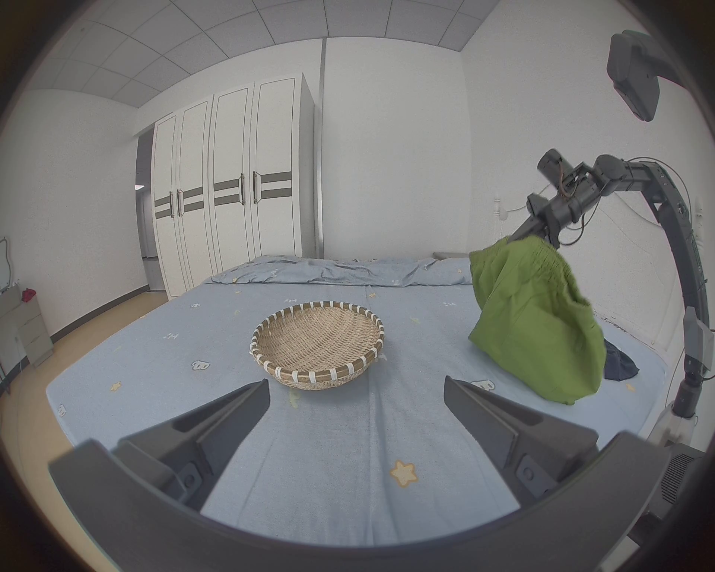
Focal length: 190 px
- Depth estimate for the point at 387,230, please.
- 185.8 centimeters
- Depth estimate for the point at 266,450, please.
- 20.1 centimeters
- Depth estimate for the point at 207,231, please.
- 131.8 centimeters
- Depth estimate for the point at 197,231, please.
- 131.1 centimeters
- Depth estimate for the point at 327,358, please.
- 40.7 centimeters
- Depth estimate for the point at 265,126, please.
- 108.2 centimeters
